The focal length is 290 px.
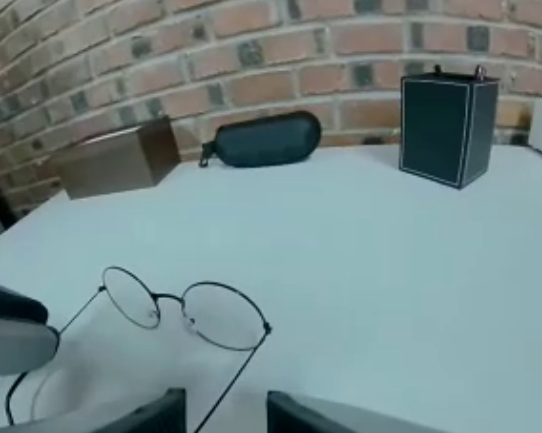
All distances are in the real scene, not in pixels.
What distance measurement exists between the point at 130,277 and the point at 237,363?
14.7 cm

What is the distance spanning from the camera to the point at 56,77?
1.569 ft

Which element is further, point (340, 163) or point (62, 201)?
point (62, 201)

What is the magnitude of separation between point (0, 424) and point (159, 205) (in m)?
0.315

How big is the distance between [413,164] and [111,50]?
0.534 metres

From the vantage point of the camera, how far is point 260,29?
17.01 inches

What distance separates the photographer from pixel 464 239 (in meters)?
0.242

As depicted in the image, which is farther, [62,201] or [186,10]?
[62,201]

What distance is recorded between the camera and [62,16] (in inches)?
16.39

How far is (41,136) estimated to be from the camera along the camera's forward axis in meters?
0.547

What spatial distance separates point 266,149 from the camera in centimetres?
42.8

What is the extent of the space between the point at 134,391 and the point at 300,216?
0.745 ft

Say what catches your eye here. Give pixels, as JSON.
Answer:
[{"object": "glasses", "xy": [189, 308]}]

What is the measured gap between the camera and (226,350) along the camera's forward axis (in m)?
0.174

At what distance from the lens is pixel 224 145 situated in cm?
43.5

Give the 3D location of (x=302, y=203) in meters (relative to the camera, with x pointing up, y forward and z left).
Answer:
(0.015, 0.334, -0.036)

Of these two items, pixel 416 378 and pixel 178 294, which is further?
pixel 178 294

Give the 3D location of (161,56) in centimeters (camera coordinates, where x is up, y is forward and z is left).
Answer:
(28.8, 45.9, 18.4)
